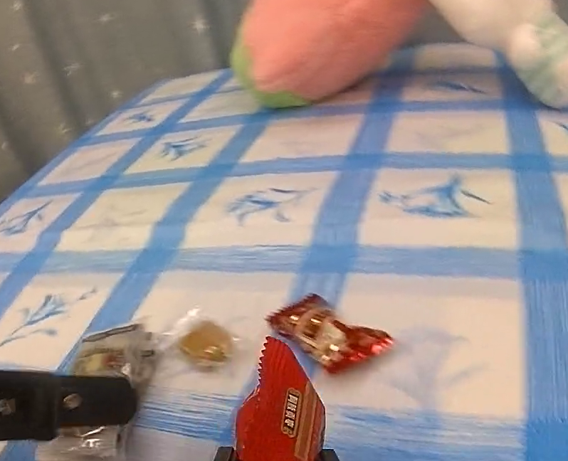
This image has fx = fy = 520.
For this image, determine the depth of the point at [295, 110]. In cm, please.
about 50.4 cm
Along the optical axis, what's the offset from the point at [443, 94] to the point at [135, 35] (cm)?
about 30.9 cm
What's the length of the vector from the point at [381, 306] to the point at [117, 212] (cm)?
about 24.0 cm
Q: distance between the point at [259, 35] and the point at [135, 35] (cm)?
about 41.0 cm
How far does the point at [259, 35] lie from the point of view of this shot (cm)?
about 45.2 cm
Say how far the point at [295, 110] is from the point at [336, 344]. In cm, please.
about 32.8 cm
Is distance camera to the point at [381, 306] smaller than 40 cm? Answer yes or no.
yes
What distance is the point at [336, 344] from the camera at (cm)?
about 22.0 cm
